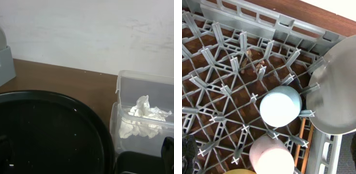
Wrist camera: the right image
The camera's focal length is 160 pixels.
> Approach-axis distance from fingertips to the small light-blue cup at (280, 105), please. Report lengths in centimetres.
14.5
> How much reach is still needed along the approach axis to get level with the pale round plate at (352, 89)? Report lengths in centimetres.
17.1
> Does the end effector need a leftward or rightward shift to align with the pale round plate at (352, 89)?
right
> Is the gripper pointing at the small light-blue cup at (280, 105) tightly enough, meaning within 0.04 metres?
No
